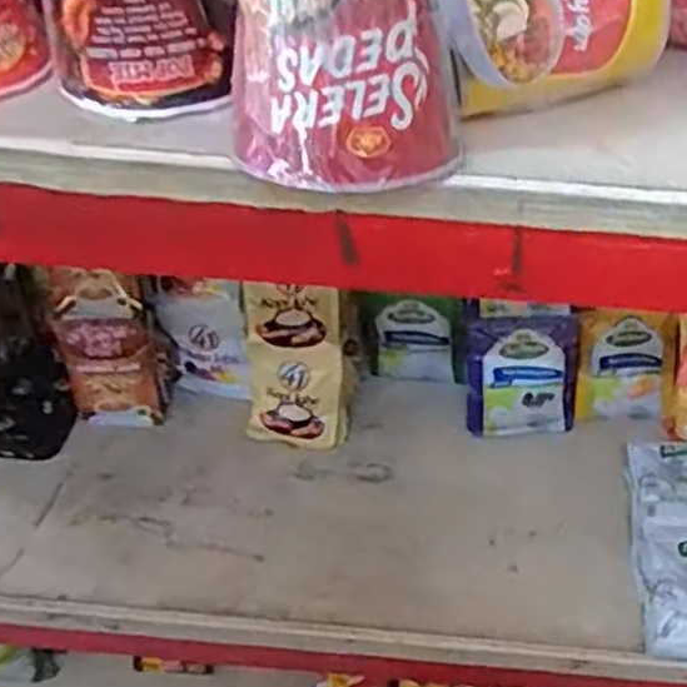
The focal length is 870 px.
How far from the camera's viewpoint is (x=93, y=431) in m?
0.894

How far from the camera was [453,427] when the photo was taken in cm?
83.0

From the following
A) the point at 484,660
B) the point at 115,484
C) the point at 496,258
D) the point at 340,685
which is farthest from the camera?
the point at 340,685

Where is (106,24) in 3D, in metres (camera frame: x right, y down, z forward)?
(-0.104, -0.144, 0.456)

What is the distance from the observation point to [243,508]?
806 mm

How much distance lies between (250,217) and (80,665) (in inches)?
35.23

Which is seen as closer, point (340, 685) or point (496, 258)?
point (496, 258)

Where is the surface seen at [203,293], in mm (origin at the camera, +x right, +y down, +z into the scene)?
(-123, -42, 866)

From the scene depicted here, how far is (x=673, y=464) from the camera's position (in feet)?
2.371

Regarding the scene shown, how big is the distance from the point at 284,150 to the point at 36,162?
0.132 metres

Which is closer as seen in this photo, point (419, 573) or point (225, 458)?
point (419, 573)

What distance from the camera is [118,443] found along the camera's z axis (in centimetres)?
88.5

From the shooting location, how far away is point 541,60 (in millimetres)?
423

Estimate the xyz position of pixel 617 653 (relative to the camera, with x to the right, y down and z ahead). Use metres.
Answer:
(0.211, 0.241, 0.628)

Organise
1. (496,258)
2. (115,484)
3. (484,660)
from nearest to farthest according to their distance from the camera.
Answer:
(496,258), (484,660), (115,484)

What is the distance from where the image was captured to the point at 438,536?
29.23 inches

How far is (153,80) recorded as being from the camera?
0.466 m

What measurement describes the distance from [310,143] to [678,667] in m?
0.483

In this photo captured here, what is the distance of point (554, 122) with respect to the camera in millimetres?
446

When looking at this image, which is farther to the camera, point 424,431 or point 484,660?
point 424,431

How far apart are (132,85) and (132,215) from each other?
6.2cm

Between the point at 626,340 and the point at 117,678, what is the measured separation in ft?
2.521

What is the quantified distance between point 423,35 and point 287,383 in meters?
0.491
